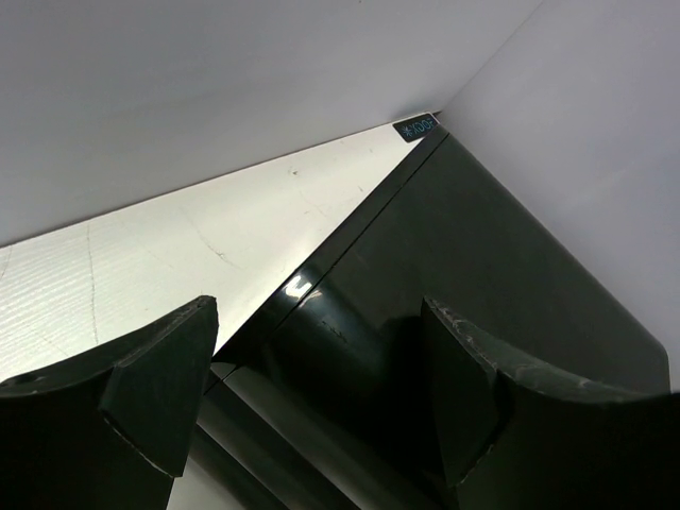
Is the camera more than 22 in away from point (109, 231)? No
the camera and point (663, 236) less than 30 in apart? Yes
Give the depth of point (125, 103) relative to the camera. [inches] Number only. 9.1
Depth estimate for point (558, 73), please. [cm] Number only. 57.2
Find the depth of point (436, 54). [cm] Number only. 47.1
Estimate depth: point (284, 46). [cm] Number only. 28.1
